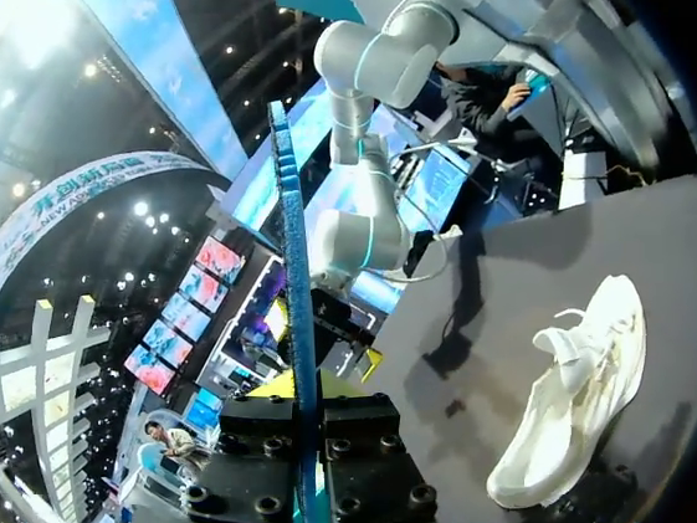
So how far away from us is pixel (x=205, y=86) in this picture?

10.3 feet

how far is it the insole at (x=295, y=290) to pixel (x=423, y=177)

8.7 feet

Depth-wise, pixel (x=306, y=60) or the insole at (x=295, y=290): which comes first?

the insole at (x=295, y=290)

Which is nearest the camera out of pixel (x=196, y=281) and pixel (x=423, y=177)?

pixel (x=423, y=177)

closer to camera: pixel (x=246, y=98) or pixel (x=512, y=208)?

pixel (x=512, y=208)

